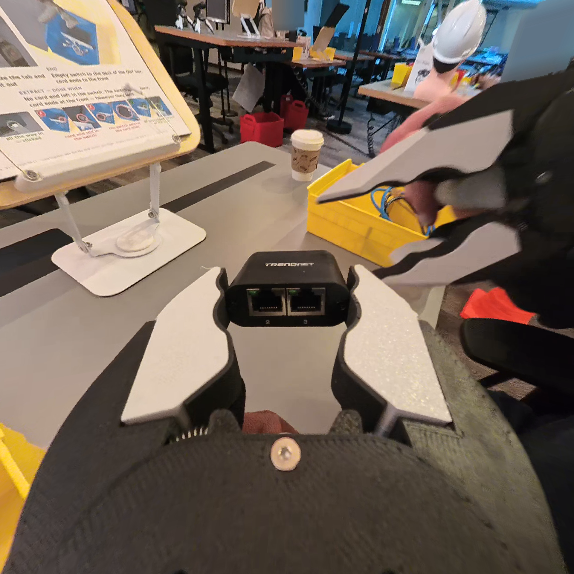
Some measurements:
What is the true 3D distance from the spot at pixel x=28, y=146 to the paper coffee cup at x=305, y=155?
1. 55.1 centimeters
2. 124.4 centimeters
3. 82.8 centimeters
1
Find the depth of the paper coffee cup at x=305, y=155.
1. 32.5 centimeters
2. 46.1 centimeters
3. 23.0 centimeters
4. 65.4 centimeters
4
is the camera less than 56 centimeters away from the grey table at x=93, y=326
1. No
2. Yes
2
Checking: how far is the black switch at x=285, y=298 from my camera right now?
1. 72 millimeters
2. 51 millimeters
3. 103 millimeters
3
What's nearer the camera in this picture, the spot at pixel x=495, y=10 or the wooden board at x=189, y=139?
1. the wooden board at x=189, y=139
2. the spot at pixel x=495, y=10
1
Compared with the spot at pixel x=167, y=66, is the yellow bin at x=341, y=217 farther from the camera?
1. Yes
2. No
2
